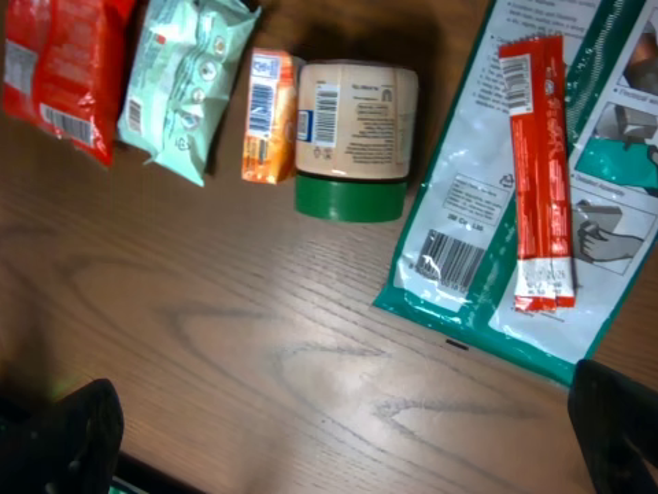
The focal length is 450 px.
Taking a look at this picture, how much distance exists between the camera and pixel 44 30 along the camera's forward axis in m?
0.31

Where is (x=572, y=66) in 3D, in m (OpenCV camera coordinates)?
(0.132, -0.097, 0.236)

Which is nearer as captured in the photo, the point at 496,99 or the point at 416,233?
the point at 496,99

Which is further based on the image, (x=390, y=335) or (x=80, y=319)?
(x=80, y=319)

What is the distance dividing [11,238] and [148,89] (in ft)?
0.74

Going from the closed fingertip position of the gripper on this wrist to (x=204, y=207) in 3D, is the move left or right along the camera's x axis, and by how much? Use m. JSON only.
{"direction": "left", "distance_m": 0.095}

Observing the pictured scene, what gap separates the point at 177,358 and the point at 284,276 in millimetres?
131

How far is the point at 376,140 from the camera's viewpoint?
22.9cm

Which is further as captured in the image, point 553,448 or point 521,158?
point 553,448

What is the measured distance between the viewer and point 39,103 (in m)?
0.32

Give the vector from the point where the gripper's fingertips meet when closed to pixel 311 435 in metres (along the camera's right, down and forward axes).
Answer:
(-0.014, 0.119, 0.265)

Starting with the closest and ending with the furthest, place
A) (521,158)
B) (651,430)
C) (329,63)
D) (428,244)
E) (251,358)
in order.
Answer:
1. (651,430)
2. (329,63)
3. (521,158)
4. (428,244)
5. (251,358)

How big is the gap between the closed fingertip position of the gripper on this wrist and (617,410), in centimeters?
5.4

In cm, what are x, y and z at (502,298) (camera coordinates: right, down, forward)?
(10.9, 3.2, 27.7)

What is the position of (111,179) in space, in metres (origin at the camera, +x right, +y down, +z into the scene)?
(-0.176, -0.055, 0.360)

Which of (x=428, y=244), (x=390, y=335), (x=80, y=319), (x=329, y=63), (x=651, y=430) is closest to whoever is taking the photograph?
(x=651, y=430)

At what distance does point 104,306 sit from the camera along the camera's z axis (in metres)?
0.39

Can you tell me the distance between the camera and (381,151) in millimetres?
232

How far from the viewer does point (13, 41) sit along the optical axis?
0.32m

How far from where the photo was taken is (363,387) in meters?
0.34

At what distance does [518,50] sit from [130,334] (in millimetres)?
367

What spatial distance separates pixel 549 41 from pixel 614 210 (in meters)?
0.10

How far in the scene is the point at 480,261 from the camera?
277 millimetres

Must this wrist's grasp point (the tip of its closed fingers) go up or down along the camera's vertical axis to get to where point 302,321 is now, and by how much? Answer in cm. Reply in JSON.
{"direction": "down", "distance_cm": 2.2}

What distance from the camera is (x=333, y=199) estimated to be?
0.24 m

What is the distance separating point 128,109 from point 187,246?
109 mm

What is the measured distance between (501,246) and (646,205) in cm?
7.8
